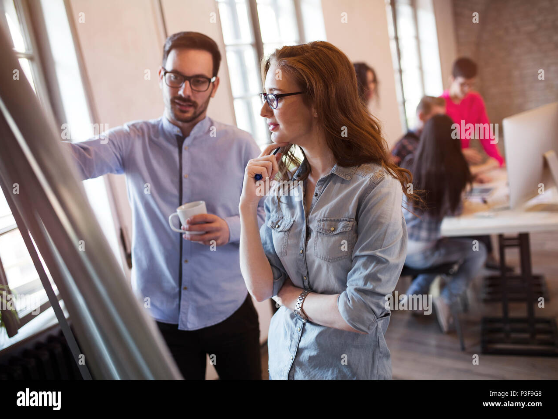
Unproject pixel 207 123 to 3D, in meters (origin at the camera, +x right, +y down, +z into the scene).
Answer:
(-0.20, -0.24, 1.16)

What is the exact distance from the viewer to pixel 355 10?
4.19 ft

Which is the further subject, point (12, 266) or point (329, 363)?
point (12, 266)

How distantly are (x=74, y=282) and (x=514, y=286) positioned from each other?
295 centimetres

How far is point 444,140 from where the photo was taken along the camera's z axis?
6.80 feet

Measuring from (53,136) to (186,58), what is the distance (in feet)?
2.01

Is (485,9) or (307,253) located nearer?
(307,253)

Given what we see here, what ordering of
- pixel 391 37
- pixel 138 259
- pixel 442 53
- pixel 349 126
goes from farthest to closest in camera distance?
pixel 442 53 → pixel 391 37 → pixel 138 259 → pixel 349 126

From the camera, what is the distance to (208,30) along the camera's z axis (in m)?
1.33

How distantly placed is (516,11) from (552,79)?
521mm

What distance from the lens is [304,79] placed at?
2.64ft

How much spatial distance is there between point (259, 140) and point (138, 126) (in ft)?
1.84

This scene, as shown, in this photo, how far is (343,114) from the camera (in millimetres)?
826

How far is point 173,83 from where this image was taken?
43.2 inches

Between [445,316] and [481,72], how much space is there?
5.17 feet

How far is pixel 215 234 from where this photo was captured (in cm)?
107

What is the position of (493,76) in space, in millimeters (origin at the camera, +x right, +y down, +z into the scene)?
(1386, -857, 2667)

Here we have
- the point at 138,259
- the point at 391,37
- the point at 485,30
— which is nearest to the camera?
the point at 138,259

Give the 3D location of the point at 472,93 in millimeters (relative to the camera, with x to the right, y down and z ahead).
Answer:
(1406, -839, 2997)

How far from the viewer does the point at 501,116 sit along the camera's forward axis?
109 inches

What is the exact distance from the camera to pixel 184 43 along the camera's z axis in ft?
3.59

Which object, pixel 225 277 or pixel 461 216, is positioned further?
pixel 461 216

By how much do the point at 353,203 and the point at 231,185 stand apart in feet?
1.43
